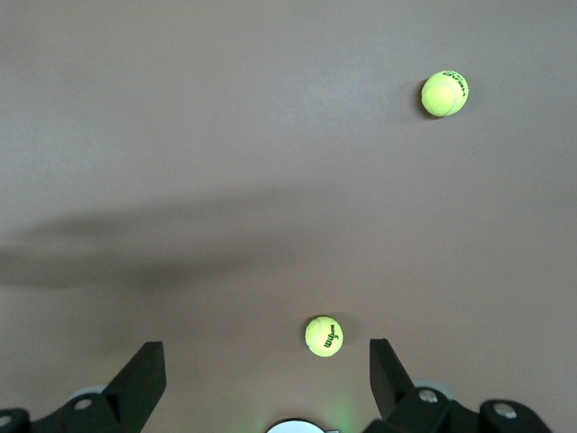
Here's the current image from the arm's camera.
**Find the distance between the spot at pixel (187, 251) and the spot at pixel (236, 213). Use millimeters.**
117 mm

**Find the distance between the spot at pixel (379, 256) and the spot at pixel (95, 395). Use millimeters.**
576 mm

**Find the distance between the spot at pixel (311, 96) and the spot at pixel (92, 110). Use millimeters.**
369 mm

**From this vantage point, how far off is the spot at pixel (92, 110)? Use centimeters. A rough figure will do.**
58 cm

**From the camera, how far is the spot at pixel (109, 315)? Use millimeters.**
668 mm

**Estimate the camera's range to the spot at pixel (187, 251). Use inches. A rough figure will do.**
25 in

